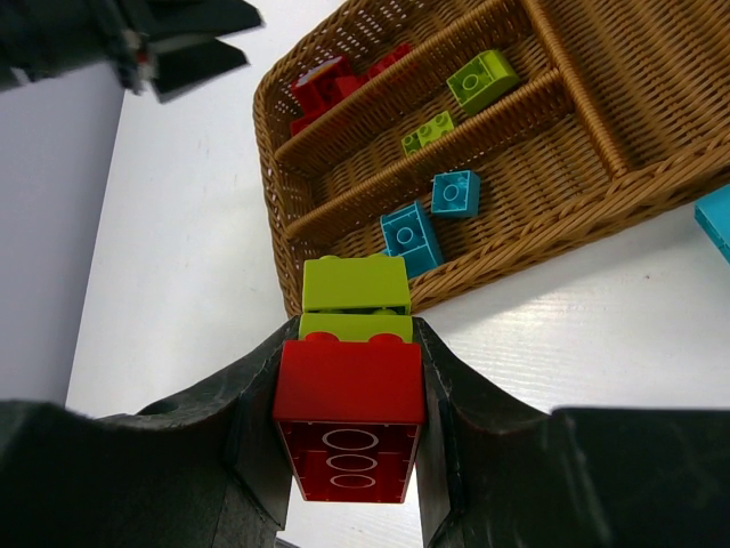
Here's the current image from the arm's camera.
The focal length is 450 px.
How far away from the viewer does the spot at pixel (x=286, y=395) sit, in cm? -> 9.9 centimetres
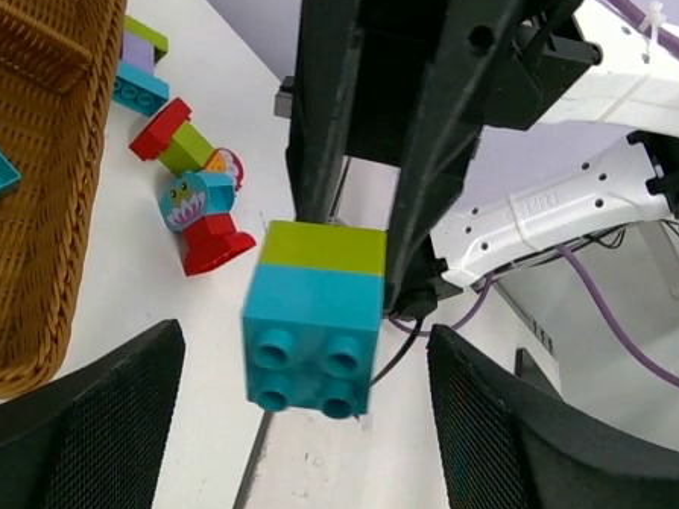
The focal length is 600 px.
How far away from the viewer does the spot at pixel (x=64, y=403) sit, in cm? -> 9.0 centimetres
